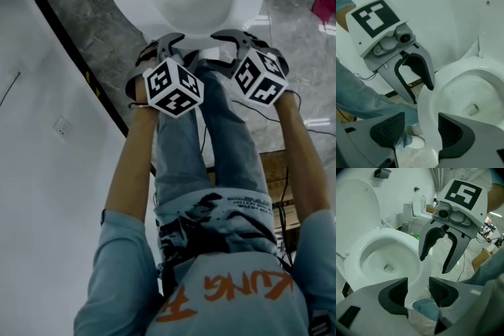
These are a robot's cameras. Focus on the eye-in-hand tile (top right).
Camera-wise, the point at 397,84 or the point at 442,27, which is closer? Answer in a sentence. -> The point at 397,84 is in front.
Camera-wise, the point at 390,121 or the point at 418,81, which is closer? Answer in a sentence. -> The point at 390,121 is in front.
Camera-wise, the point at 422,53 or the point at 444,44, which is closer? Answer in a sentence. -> The point at 422,53 is in front.
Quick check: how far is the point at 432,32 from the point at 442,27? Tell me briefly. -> approx 6.0 inches
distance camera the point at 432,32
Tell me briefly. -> Around 22.3 inches.
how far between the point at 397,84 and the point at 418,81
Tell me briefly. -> roughly 28.5 inches
